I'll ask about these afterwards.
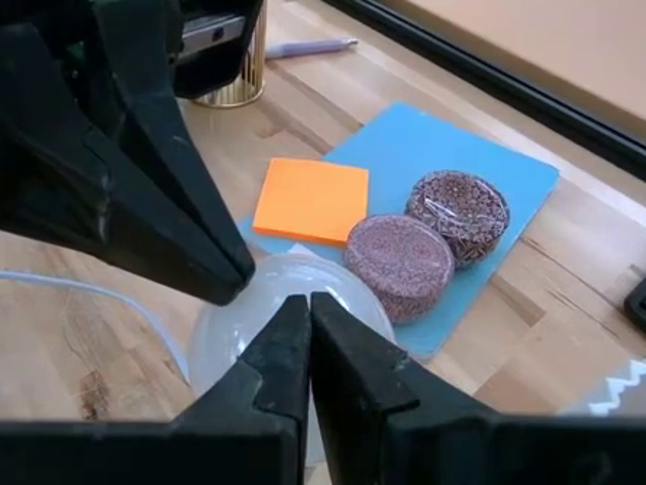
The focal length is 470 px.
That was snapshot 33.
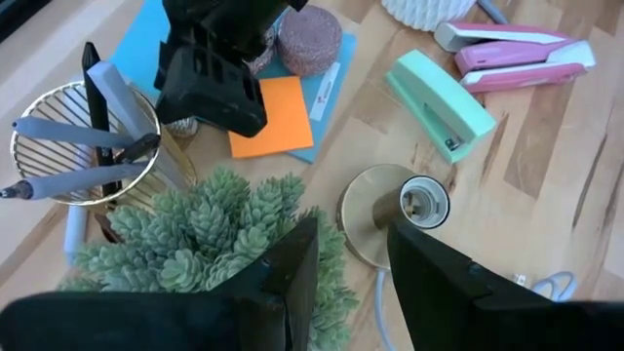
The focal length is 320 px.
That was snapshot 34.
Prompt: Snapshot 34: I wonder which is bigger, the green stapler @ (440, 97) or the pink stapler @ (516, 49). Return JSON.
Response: {"result": "pink stapler"}

